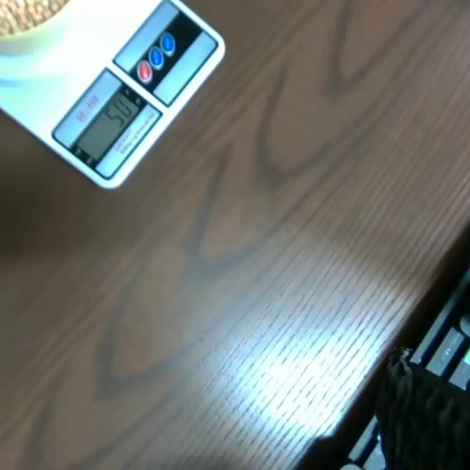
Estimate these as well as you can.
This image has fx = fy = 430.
[request] Compute the left/right, up/down and forward/back components of the move to the scale @ 93,77, in the hand frame. Use cm.
[reply] left by 6.7 cm, then up by 3.8 cm, then forward by 26.9 cm
